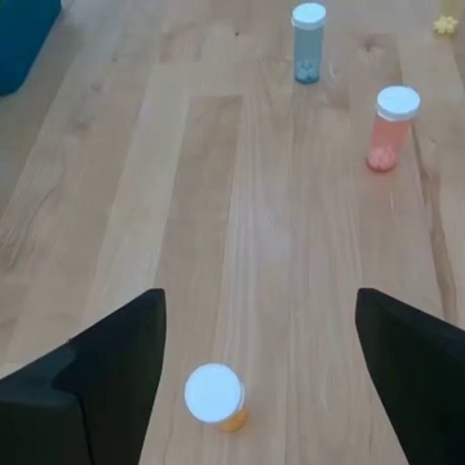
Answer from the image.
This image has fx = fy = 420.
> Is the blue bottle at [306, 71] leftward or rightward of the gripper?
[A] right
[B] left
[A] right
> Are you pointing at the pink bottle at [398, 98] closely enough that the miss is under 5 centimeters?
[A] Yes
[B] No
[B] No
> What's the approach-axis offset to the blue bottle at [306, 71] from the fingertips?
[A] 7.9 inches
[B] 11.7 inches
[B] 11.7 inches
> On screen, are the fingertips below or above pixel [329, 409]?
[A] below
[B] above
[B] above
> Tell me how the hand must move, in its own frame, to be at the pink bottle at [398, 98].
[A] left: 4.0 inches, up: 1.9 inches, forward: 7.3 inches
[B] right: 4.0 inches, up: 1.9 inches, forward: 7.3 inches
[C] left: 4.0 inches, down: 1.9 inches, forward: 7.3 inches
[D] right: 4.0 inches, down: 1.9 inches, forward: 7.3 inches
[B] right: 4.0 inches, up: 1.9 inches, forward: 7.3 inches
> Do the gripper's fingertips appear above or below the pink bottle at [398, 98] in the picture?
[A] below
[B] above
[A] below
